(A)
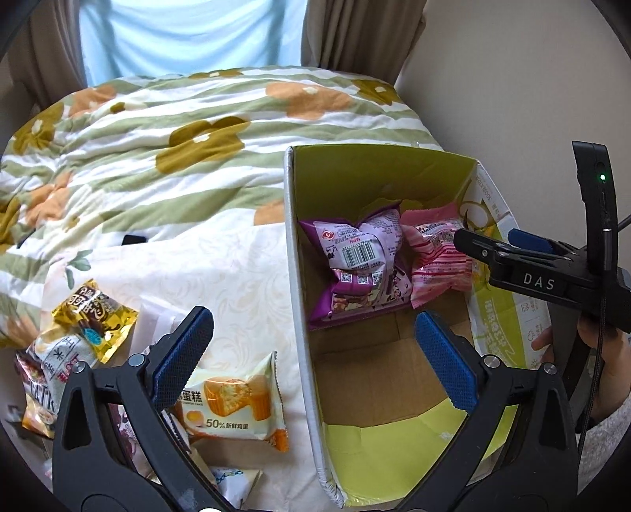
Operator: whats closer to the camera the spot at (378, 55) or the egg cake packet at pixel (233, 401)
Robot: It's the egg cake packet at pixel (233, 401).
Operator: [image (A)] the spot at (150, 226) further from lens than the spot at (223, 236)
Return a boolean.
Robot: True
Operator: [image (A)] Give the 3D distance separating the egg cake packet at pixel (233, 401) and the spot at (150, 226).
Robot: The distance is about 457 millimetres.
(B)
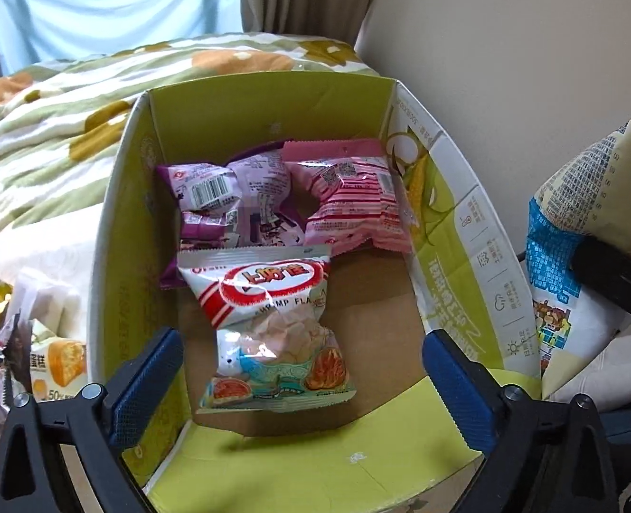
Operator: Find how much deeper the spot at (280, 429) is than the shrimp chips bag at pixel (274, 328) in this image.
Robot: Depth difference is 38 millimetres.
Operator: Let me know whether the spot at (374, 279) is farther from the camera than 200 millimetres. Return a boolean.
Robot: True
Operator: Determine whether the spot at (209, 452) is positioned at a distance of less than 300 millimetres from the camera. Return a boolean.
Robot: True
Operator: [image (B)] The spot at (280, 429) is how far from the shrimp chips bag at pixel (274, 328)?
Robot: Somewhere around 102 millimetres.
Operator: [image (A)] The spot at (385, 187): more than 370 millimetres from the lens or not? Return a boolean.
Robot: False
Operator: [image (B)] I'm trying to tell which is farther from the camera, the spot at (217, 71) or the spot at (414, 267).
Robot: The spot at (217, 71) lies farther out.
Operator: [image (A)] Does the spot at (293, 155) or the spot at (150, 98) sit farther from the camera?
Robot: The spot at (150, 98) is the more distant one.
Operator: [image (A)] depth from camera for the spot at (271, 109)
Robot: 688 millimetres, roughly.
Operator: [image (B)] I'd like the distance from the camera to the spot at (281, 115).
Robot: The depth is 265 millimetres.
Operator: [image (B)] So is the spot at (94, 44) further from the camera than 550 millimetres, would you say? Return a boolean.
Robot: True
